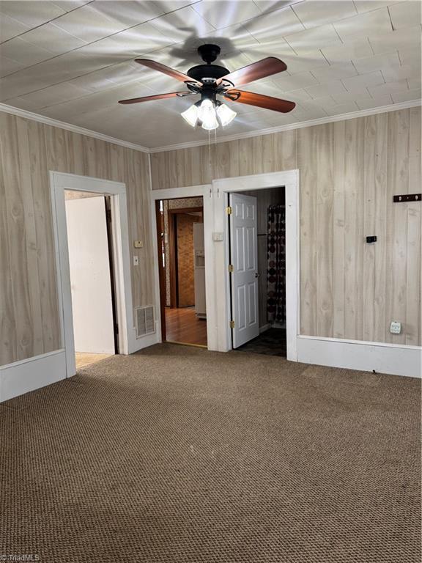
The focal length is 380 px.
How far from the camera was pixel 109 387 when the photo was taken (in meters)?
3.88

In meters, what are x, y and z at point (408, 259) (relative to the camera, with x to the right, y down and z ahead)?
(1.96, -0.21, 3.82)

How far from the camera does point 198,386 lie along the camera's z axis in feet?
12.5

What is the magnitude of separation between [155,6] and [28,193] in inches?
91.5

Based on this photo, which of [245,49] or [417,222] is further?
[417,222]

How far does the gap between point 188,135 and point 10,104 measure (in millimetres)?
1895

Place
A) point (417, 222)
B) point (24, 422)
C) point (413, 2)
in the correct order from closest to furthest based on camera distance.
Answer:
1. point (413, 2)
2. point (24, 422)
3. point (417, 222)

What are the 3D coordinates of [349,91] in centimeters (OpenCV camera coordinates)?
(121, -166, 336)

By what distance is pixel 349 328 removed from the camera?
164 inches

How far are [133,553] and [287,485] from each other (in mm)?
936

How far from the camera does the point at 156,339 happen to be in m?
5.49

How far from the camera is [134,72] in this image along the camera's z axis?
9.32 ft

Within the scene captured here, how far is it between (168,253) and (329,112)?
5.06m

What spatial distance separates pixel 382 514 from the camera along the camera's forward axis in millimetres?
2006

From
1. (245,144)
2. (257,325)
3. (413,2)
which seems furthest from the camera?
(257,325)

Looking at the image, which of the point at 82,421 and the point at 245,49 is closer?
the point at 245,49

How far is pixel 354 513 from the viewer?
2.02m

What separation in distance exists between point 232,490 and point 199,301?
499cm

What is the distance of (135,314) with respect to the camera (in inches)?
202

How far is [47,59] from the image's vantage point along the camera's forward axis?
262 cm

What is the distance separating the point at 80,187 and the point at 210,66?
2342 millimetres

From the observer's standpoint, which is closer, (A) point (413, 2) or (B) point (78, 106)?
(A) point (413, 2)

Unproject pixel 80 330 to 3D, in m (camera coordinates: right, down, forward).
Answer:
(-1.77, 0.67, 5.23)
